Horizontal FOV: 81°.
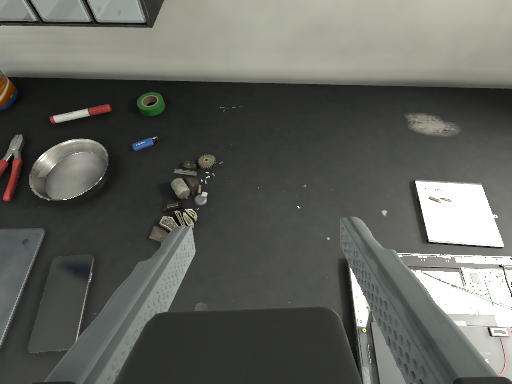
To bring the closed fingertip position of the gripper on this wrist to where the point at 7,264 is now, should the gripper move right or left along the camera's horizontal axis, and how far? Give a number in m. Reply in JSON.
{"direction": "left", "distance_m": 0.440}

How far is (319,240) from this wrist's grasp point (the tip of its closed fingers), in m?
0.400

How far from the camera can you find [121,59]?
76.5cm

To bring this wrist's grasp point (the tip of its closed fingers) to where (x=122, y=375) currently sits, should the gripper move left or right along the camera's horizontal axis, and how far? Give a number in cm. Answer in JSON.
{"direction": "left", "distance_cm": 2.2}

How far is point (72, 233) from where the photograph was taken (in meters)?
0.561

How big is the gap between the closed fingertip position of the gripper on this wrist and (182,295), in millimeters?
385

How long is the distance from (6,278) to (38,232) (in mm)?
88

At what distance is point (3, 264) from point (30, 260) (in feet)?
0.148

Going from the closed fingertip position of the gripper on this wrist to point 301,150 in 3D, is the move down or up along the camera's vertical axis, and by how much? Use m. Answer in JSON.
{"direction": "up", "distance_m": 0.115}

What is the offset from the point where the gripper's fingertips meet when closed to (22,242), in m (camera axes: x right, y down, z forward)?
(-0.428, 0.067, 0.375)

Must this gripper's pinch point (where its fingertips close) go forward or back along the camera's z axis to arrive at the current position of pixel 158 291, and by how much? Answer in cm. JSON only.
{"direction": "back", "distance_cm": 5.3}

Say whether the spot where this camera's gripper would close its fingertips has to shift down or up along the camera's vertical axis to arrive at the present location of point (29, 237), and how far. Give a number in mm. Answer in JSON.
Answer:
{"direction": "down", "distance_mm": 59}

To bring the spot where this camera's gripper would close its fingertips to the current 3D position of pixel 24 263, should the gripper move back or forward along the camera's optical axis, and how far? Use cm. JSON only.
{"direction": "forward", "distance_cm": 35.7}

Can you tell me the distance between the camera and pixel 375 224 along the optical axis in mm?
561

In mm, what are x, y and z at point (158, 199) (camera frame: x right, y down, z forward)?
(-195, 15, 597)

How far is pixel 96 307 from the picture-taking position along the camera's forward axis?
0.491 metres

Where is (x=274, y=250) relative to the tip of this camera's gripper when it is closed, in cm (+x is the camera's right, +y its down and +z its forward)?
(2.8, 8.1, 37.0)

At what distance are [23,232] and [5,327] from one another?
16.6cm

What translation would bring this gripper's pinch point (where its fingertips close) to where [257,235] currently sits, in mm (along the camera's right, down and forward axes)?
(-3, 56, 386)

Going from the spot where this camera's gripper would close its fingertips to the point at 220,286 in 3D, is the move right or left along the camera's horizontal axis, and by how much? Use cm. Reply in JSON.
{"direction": "left", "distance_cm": 6.5}
